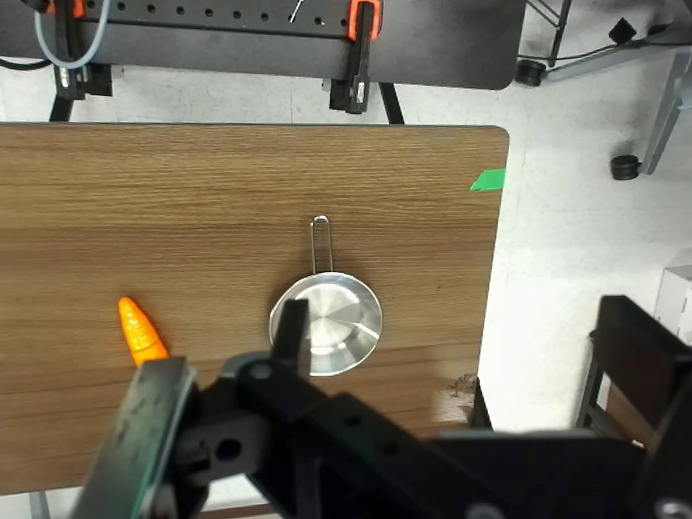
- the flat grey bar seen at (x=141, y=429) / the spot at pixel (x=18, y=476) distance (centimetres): 70.2
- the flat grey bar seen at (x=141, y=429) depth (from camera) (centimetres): 9.6
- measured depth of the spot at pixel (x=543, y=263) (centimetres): 135.0
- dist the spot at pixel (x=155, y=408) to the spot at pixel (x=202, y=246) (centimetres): 50.2
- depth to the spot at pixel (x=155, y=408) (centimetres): 10.2
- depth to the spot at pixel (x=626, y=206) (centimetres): 131.7
